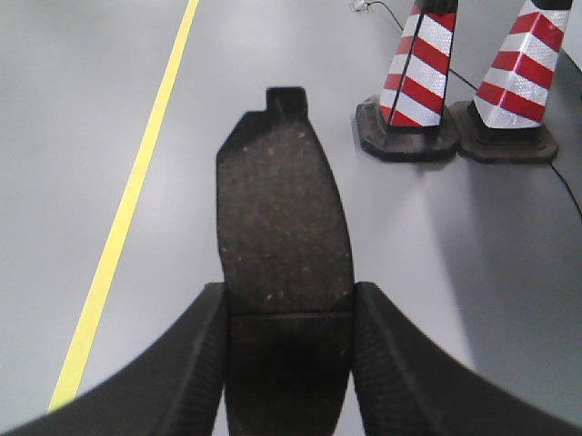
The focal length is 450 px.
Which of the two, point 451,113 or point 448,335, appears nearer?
point 448,335

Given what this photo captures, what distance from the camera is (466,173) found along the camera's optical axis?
162.5 centimetres

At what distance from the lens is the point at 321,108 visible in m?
1.906

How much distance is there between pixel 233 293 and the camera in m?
0.127

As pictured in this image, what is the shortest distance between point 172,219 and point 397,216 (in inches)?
29.11

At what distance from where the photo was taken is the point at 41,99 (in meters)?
1.930

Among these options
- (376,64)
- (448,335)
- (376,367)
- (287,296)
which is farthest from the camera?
(376,64)

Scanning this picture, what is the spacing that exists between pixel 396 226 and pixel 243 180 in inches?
53.67

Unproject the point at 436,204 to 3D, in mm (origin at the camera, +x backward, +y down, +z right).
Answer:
(-1517, 4, 495)

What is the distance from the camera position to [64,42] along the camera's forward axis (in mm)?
2283

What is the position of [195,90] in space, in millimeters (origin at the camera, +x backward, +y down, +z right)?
(-1996, -504, -418)

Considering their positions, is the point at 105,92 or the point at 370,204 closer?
the point at 370,204

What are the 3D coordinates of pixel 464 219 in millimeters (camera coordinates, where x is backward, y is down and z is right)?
(-1471, 52, 568)

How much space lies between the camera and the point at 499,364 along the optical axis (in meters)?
1.131

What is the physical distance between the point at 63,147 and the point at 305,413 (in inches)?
71.50

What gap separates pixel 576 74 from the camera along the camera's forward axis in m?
2.098

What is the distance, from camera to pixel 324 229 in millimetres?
132

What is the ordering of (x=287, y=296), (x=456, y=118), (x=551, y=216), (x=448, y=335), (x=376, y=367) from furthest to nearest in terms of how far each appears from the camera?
(x=456, y=118) > (x=551, y=216) > (x=448, y=335) > (x=287, y=296) > (x=376, y=367)

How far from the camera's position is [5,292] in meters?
1.268

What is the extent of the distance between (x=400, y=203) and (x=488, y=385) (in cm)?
148.9

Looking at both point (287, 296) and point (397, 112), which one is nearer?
point (287, 296)

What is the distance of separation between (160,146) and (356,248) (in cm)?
85.6

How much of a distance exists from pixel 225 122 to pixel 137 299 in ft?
2.786
